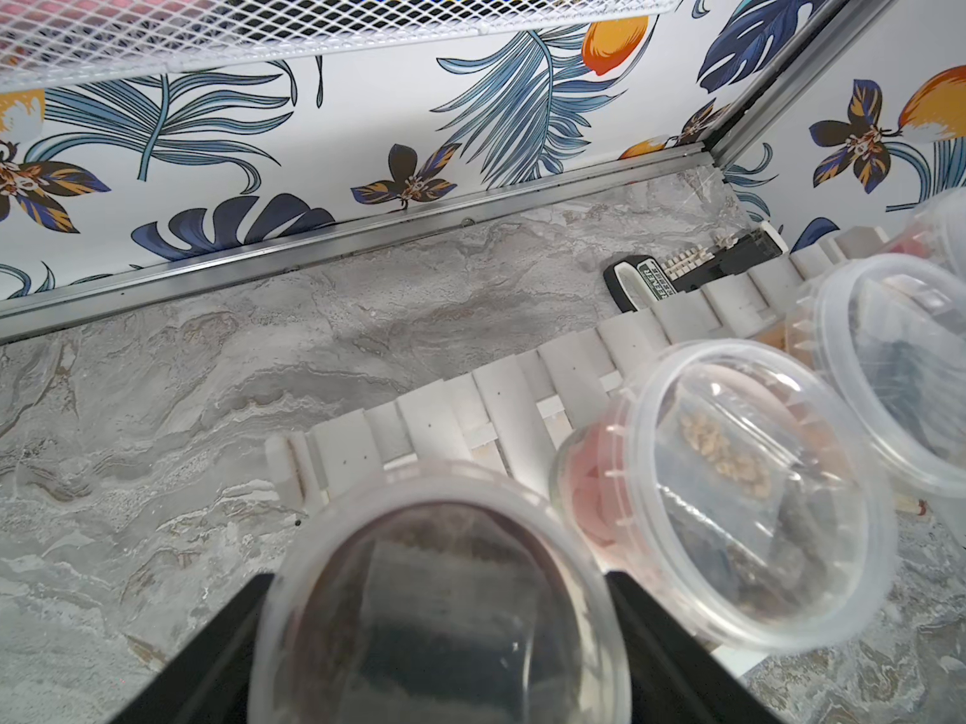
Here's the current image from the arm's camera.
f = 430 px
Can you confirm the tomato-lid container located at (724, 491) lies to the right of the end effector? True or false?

true

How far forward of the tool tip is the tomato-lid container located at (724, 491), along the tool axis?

0.7 inches

